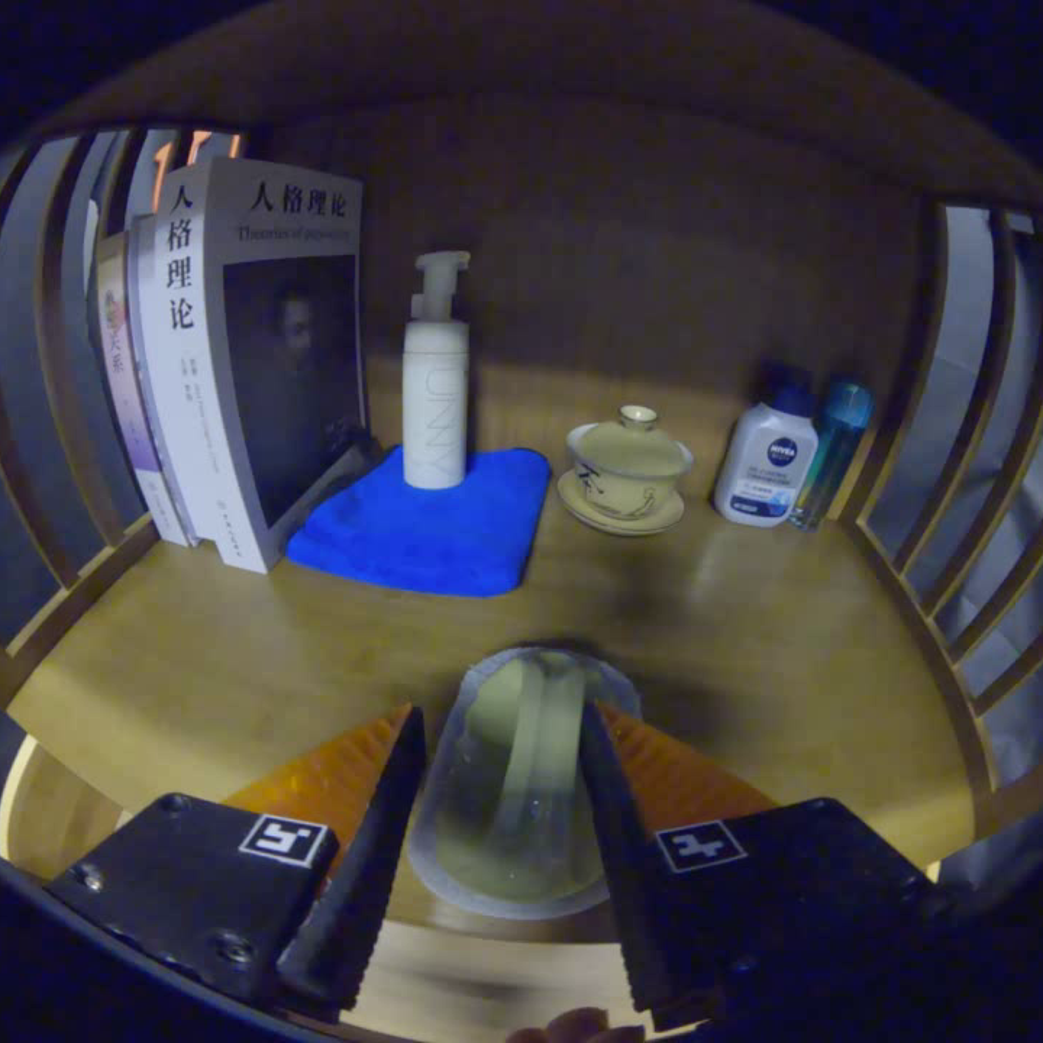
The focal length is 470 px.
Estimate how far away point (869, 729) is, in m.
0.164
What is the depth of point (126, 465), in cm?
21.6
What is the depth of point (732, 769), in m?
0.155
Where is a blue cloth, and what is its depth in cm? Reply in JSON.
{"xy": [438, 541], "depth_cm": 24.8}
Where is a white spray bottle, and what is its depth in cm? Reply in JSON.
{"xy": [430, 335], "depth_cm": 26.2}
